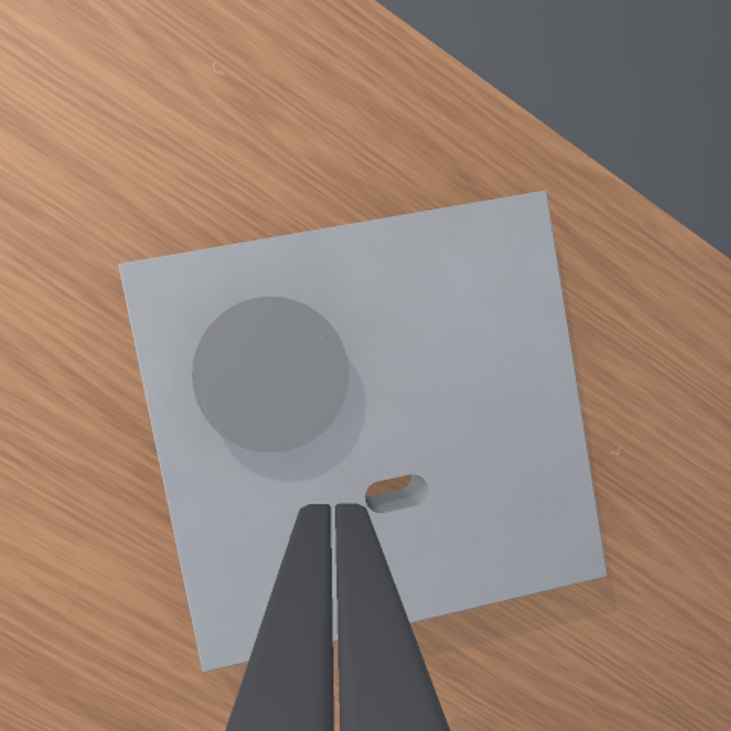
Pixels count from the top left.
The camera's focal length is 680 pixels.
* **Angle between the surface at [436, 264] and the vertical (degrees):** 90
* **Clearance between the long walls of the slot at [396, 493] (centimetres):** 1.0
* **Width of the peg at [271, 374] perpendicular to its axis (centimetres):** 4.5
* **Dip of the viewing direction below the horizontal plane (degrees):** 80
